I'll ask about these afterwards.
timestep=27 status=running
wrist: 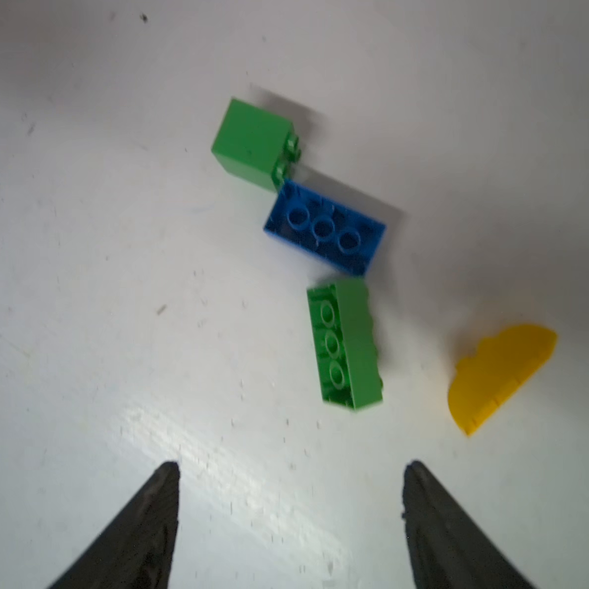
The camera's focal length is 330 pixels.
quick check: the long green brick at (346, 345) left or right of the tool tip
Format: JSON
{"value": "right"}
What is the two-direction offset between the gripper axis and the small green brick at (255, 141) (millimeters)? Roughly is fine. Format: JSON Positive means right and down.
{"right_mm": -22, "down_mm": -73}
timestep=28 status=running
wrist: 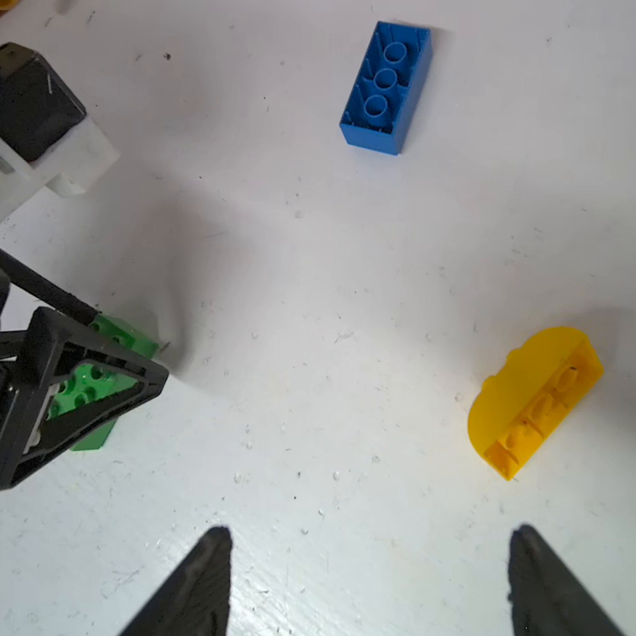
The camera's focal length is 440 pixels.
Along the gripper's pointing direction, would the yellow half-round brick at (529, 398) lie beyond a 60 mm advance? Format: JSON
{"value": true}
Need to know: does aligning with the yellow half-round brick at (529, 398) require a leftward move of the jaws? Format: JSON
{"value": false}
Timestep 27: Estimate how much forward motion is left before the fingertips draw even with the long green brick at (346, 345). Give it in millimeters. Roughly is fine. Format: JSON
{"value_mm": 80}
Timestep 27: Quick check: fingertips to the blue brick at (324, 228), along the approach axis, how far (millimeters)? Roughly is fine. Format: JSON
{"value_mm": 125}
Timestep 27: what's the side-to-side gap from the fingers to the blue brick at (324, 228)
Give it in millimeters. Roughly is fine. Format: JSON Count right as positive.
{"right_mm": 18}
